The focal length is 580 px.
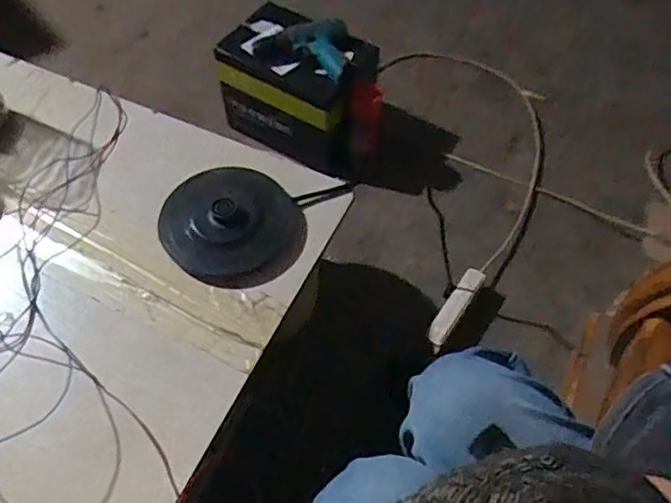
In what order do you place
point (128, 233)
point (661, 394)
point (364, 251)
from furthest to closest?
point (364, 251)
point (128, 233)
point (661, 394)

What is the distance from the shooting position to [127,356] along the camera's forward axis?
1.809 feet

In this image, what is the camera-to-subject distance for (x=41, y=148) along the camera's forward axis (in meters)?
0.66

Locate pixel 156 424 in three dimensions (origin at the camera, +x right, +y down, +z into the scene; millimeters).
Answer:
(-160, 154, 522)

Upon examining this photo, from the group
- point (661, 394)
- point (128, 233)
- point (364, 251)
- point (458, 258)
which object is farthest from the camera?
point (458, 258)

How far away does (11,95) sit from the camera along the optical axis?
2.300 ft

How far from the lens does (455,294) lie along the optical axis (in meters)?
1.01

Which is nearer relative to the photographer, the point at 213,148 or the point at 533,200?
the point at 213,148

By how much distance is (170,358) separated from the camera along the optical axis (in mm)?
553

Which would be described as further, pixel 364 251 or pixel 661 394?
pixel 364 251

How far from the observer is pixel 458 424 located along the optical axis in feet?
1.59

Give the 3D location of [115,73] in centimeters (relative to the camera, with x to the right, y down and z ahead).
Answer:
(-48.6, -39.3, 129.2)

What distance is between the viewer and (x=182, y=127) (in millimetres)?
702

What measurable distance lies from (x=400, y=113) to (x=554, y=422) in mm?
834

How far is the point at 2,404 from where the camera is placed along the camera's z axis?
0.53m

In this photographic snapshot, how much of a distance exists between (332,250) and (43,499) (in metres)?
0.68

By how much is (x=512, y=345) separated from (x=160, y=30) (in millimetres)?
960

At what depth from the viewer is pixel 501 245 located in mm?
1230

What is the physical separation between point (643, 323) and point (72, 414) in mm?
687

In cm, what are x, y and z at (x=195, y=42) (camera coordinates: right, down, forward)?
(-29.5, -44.0, 122.9)

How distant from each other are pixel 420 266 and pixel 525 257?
0.27 m

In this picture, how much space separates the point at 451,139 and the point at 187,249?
2.622ft

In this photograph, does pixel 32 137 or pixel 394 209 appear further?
pixel 394 209
